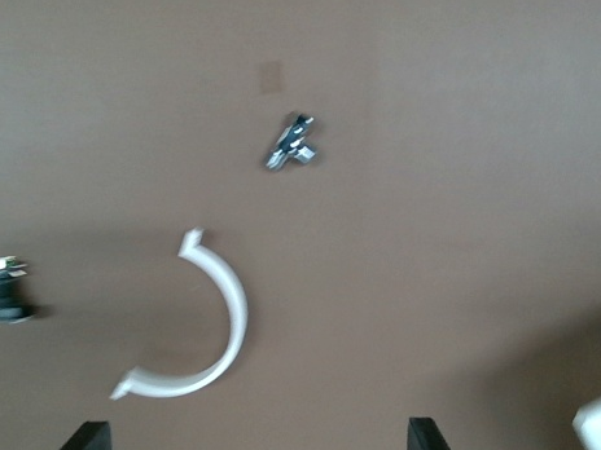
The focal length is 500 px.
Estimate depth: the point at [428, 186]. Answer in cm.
About 50.2 centimeters from the camera.
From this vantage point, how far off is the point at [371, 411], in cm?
Looks like 53.7 centimeters.
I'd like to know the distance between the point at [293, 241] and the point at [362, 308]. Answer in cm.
They're about 10.0 centimeters apart.
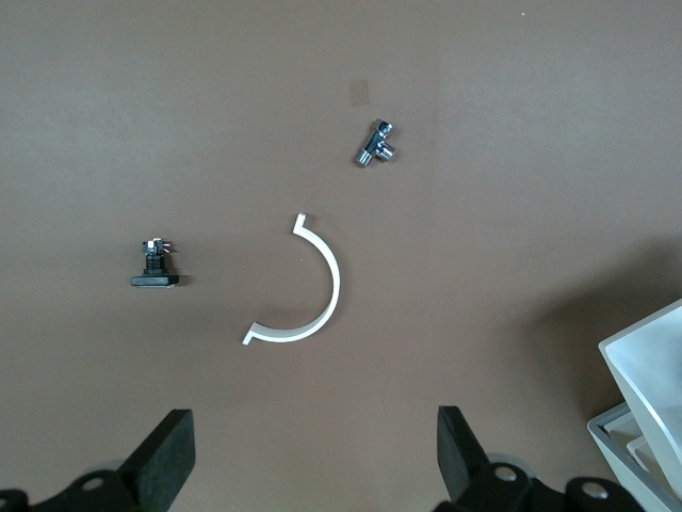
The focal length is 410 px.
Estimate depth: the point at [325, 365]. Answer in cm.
About 58.7 centimeters from the camera.
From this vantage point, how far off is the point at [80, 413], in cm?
Looks like 61.0 centimeters.
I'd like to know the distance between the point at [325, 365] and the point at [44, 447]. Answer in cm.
They're about 45.1 centimeters apart.
